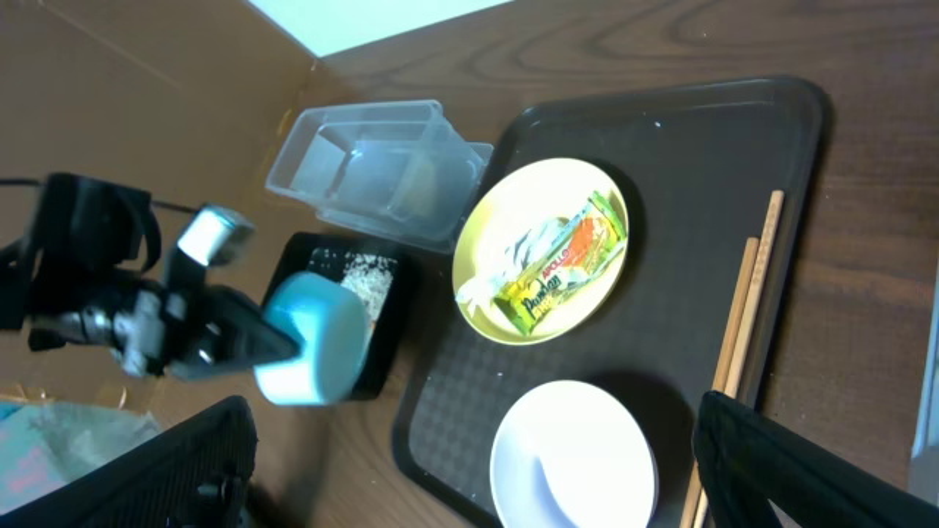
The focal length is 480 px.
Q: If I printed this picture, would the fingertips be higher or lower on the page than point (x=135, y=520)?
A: Higher
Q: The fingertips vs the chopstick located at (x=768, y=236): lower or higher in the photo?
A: Lower
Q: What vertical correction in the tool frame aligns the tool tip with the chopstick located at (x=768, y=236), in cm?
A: 4.9 cm down
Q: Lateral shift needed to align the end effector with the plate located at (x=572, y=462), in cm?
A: 7.9 cm right
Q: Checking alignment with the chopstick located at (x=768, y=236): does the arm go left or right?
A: Right
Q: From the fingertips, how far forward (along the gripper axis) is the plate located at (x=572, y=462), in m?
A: 0.188 m
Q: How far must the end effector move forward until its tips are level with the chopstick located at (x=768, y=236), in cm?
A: 23.5 cm
